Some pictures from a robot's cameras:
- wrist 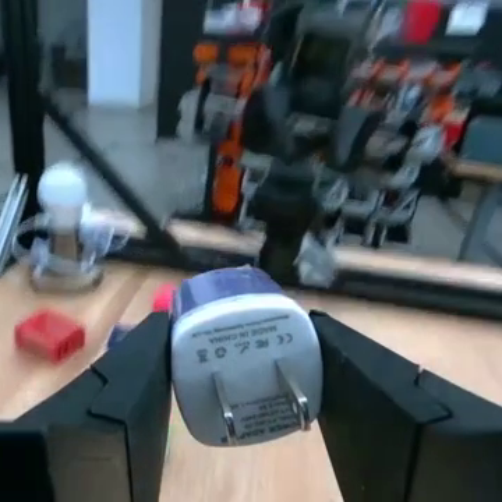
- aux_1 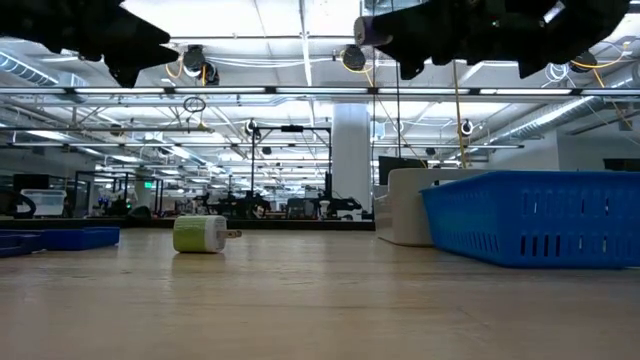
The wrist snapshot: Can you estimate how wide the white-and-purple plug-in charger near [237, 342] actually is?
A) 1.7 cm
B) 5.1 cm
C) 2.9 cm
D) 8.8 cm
C)
